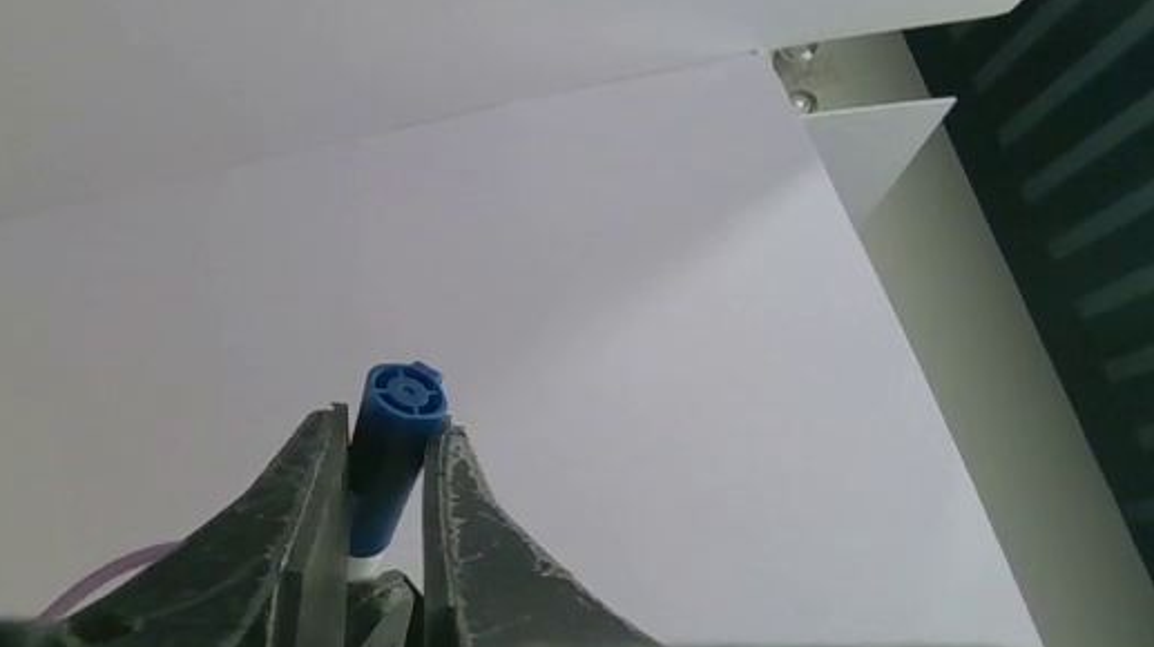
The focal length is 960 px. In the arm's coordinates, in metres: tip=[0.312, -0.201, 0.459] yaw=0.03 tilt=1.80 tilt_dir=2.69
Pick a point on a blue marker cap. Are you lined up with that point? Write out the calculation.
Blue marker cap: at (400, 404)
Going straight down, the gripper lands: left of the image
Gap right in the image ≈ -0.003 m
Gap up in the image ≈ -0.011 m
Image right, in the arm's axes = (cos(yaw), sin(yaw)) = (cos(0.03), sin(0.03)) = (1.000, 0.030)
Image up, in the arm's axes = (-sin(yaw), cos(yaw)) = (-0.030, 1.000)
Move = gap right * image right + gap up * image up = -0.003 * (1.000, 0.030) + (-0.011) * (-0.030, 1.000) = (-0.003, -0.011) m
Goal = tip + move = (0.312, -0.201) + (-0.003, -0.011) = (0.309, -0.212) m
Length of the move = sqrt((-0.003)^2 + (-0.011)^2) = 0.011 m
Lined up (within 0.02 m)? 0.011 < 0.02, so yes
